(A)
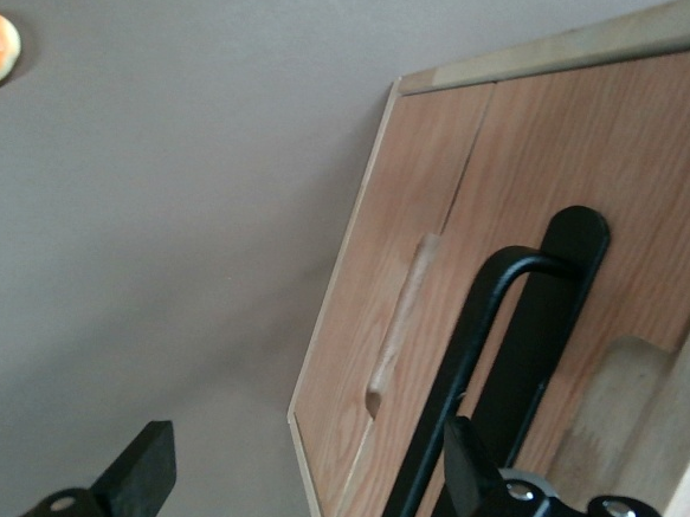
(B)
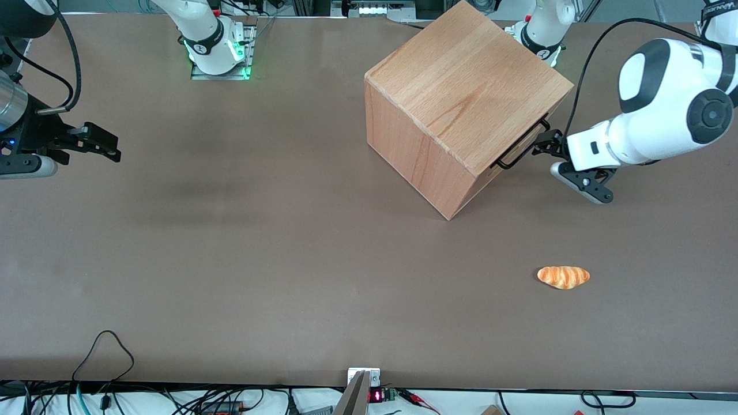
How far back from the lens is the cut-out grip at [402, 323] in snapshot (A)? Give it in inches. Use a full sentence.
The cut-out grip at [402, 323] in snapshot (A) lies at roughly 10.6 inches from the camera.

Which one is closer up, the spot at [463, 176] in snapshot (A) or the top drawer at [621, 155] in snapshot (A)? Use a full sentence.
In the comparison between the spot at [463, 176] in snapshot (A) and the top drawer at [621, 155] in snapshot (A), the closer to the camera is the top drawer at [621, 155] in snapshot (A).

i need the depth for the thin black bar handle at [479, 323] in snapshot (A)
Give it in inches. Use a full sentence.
The depth of the thin black bar handle at [479, 323] in snapshot (A) is 6.1 inches.

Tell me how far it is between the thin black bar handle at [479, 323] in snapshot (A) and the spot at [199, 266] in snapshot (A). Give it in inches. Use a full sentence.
The real-world distance between the thin black bar handle at [479, 323] in snapshot (A) and the spot at [199, 266] in snapshot (A) is approximately 10.8 inches.

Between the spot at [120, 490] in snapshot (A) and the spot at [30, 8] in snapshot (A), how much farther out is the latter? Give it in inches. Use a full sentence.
Relative to the camera, the spot at [30, 8] in snapshot (A) is deeper than the spot at [120, 490] in snapshot (A) by 7.4 inches.

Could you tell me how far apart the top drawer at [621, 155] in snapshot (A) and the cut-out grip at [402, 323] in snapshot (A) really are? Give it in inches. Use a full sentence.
Measured in 3D, the distance from the top drawer at [621, 155] in snapshot (A) to the cut-out grip at [402, 323] in snapshot (A) is 5.7 inches.

